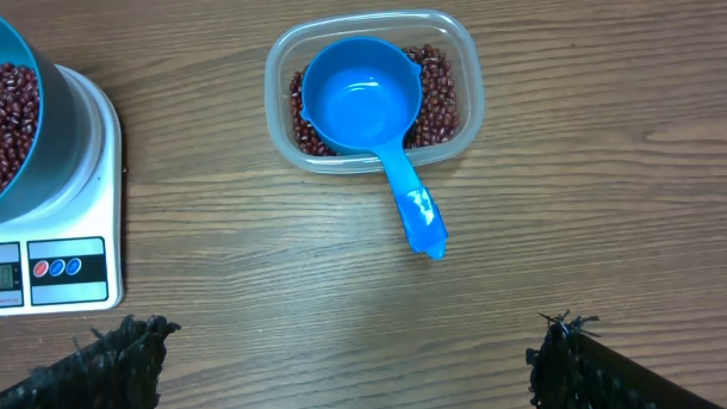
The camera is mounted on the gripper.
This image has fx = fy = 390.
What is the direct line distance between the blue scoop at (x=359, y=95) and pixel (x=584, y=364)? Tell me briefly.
Estimated: 28.0 centimetres.
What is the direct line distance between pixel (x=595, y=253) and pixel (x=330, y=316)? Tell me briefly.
Estimated: 23.8 centimetres.
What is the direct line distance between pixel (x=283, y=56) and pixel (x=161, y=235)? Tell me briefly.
Estimated: 19.4 centimetres.
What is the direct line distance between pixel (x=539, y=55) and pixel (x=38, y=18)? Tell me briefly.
Estimated: 49.0 centimetres.
